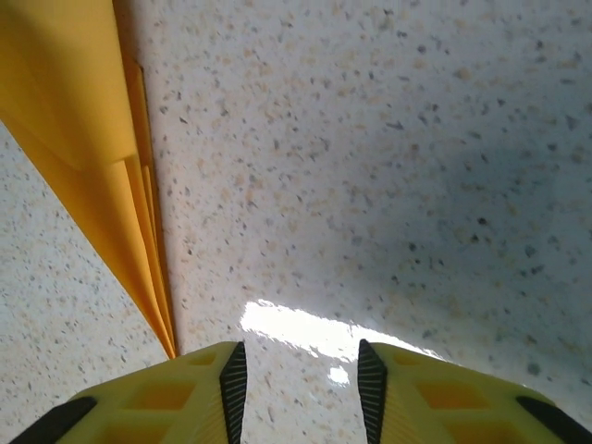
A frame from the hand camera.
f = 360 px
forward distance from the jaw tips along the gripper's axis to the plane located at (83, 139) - 101 mm
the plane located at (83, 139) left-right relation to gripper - Left
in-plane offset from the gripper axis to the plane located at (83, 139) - 102 mm to the left; 34 mm up
